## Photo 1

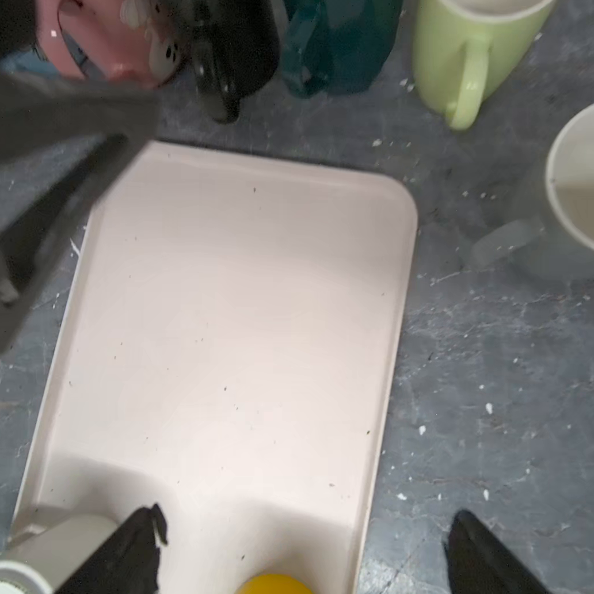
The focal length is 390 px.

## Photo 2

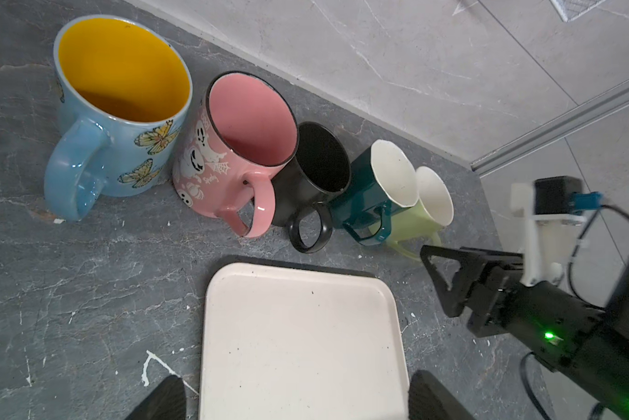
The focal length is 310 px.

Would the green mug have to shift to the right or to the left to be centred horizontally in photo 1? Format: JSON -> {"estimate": "left"}
